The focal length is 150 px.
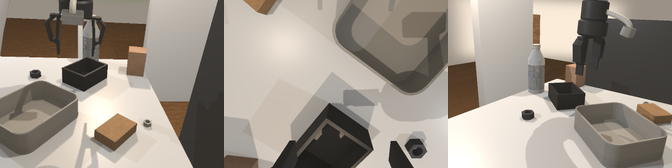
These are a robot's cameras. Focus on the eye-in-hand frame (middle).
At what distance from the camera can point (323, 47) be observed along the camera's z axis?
234mm

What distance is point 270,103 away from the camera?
0.876 feet

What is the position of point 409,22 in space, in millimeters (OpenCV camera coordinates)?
(112, -94, 214)

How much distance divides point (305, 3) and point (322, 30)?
4.4 centimetres

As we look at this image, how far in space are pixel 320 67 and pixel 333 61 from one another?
0.023 metres

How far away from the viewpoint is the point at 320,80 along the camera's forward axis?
0.250 meters

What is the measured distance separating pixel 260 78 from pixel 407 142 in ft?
0.980

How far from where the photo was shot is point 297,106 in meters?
0.267

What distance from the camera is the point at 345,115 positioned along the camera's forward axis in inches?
10.40

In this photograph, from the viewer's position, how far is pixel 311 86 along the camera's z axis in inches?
10.01

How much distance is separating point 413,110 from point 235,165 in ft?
1.149

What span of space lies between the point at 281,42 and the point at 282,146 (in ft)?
0.658

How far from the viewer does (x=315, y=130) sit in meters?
0.220

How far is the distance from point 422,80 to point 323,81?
0.504ft

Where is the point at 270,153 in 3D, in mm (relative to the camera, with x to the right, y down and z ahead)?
(-133, 141, 301)

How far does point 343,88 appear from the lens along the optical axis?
25.3cm

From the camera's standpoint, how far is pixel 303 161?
0.906ft

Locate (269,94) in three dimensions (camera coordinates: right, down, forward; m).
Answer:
(-0.116, 0.018, 0.261)
